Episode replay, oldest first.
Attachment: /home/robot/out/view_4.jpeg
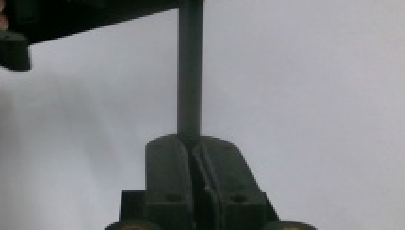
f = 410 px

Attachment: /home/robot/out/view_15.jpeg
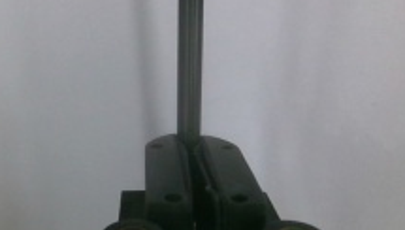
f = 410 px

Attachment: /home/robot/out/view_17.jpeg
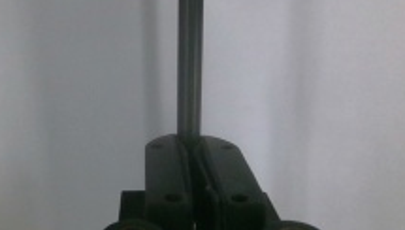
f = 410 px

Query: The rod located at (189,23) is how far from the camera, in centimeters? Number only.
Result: 9.1
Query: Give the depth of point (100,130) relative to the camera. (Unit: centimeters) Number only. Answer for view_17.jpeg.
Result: 16.5
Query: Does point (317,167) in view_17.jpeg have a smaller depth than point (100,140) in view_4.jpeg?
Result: Yes
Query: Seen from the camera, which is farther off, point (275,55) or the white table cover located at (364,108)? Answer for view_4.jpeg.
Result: point (275,55)
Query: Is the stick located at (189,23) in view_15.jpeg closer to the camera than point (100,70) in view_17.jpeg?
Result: Yes
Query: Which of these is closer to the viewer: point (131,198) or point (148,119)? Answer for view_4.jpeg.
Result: point (131,198)
